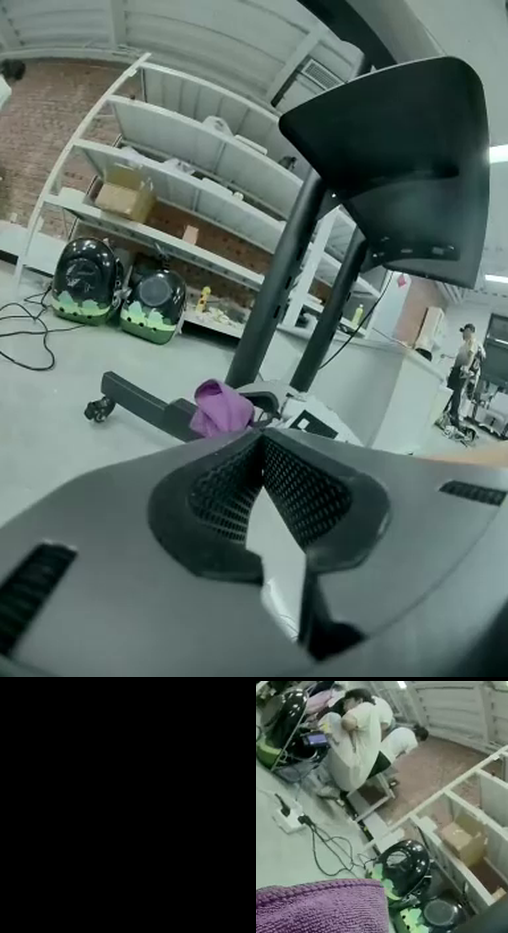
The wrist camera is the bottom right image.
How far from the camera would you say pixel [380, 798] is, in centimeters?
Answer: 317.6 cm.
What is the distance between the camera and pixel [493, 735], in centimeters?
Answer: 286.3 cm.
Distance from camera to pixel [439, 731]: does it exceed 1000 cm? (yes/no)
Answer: No.
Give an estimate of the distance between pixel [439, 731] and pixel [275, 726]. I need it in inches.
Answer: 154.1 in.
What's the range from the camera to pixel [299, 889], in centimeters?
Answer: 7.1 cm.
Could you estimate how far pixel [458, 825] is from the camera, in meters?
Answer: 1.247 m.
